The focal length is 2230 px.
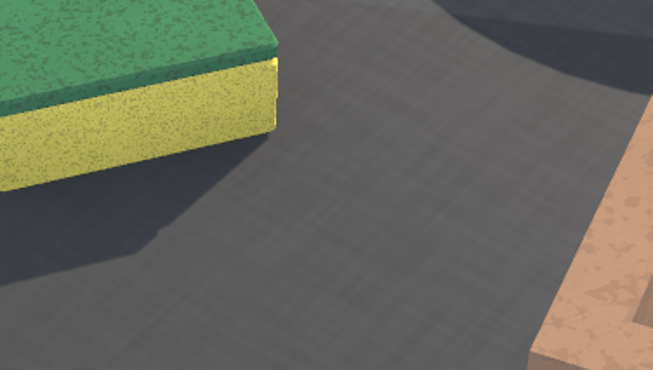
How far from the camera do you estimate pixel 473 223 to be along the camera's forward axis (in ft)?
2.187

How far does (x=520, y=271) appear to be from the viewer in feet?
2.138

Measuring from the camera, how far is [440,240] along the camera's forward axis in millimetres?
660

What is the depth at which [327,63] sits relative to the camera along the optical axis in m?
0.721
